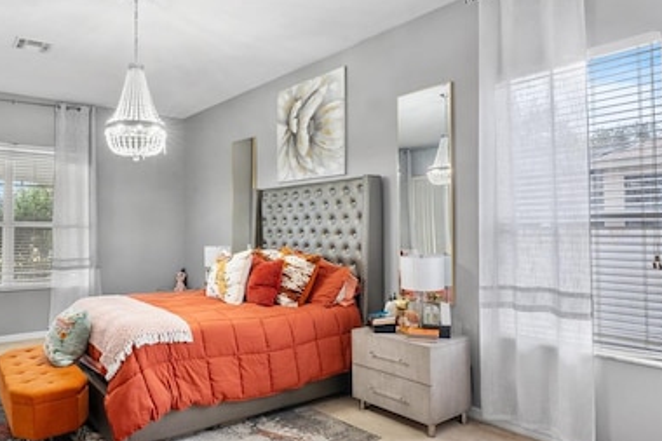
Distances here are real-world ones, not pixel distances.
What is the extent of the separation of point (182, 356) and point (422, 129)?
7.40ft

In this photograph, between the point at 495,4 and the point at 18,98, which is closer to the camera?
the point at 495,4

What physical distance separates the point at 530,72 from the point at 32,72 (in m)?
4.14

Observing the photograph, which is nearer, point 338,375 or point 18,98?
point 338,375

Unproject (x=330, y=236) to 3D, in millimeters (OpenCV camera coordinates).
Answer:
(-38, 140, 4166)

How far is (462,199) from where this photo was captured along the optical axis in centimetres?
341

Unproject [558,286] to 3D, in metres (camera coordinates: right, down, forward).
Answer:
(1.20, 0.37, 2.87)

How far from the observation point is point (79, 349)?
2771 millimetres

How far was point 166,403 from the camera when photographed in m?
2.51

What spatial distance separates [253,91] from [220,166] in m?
0.98

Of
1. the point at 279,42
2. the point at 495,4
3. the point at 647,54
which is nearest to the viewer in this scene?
the point at 647,54

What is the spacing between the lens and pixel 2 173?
4.82 metres

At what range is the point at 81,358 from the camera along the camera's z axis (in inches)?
113

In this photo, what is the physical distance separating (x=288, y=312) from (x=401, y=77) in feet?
6.30

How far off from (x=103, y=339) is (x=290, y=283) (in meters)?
1.49

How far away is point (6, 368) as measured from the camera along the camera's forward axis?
8.56ft

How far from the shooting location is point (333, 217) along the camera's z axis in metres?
4.14

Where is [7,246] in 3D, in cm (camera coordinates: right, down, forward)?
(-353, 28, 483)

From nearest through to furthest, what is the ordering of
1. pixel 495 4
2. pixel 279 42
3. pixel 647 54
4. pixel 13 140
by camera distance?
pixel 647 54 → pixel 495 4 → pixel 279 42 → pixel 13 140

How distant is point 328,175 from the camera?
4306 millimetres

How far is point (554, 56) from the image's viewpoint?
2.91m

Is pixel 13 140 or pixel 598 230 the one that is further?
pixel 13 140

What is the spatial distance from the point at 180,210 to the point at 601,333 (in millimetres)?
4870
